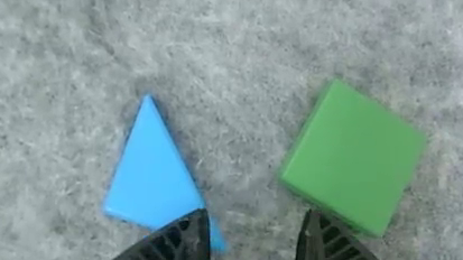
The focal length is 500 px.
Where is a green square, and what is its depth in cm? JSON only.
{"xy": [355, 156], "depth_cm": 15.0}
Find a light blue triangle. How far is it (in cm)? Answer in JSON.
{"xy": [149, 180], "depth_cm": 13.7}
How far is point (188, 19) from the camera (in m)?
0.154
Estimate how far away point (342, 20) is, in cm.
16.7
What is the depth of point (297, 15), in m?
0.163
